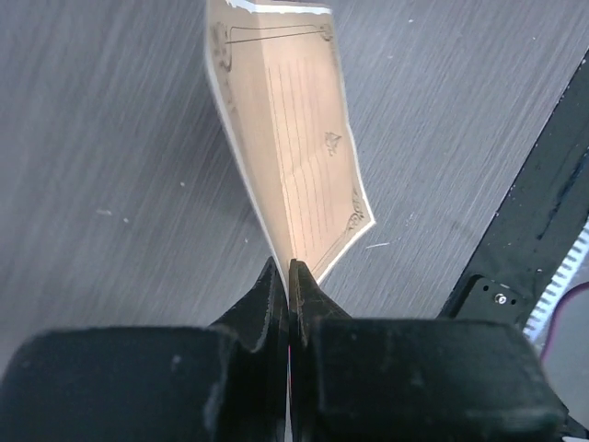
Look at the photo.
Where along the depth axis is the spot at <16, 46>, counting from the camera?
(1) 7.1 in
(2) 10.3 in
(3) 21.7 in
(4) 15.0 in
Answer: 2
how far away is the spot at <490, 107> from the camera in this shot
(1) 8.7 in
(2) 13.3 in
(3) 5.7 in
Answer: 2
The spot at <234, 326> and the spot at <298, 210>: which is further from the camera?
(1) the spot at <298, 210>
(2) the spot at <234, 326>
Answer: 1
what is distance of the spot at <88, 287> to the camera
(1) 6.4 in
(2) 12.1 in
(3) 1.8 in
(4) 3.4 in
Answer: 2
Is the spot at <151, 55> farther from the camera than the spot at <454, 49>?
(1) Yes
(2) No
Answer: 2
